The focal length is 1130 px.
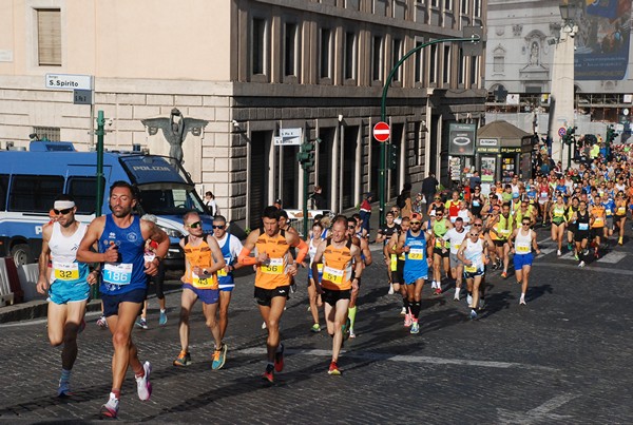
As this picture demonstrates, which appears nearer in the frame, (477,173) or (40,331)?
(40,331)

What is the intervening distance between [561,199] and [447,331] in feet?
46.0

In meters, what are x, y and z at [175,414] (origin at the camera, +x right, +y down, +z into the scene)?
(-1.27, 1.83, 10.20)

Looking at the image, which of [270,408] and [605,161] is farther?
[605,161]

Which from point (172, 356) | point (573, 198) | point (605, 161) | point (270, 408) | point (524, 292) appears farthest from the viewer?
point (605, 161)

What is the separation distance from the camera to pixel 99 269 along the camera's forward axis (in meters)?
19.0

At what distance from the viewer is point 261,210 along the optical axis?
1330 inches

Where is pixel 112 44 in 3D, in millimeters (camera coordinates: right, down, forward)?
(-5691, -4676, 31438)

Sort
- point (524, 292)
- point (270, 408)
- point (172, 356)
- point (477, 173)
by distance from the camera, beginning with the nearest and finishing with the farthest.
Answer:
1. point (270, 408)
2. point (172, 356)
3. point (524, 292)
4. point (477, 173)

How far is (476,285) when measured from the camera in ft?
62.0

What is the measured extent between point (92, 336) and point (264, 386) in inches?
162

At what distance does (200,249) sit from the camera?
42.1 ft

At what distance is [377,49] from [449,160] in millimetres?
9860

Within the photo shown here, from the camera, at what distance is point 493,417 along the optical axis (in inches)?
429

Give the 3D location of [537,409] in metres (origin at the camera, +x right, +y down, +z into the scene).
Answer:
(2.23, 1.99, 11.37)

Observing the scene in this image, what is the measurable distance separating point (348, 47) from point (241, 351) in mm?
27753

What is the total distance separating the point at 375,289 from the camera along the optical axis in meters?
22.3

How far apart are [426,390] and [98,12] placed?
22083 millimetres

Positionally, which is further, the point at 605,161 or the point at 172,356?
the point at 605,161

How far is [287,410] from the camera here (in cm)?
1070

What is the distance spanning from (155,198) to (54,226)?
1196cm

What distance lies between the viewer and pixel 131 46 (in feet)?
103

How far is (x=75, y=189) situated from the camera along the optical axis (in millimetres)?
22656
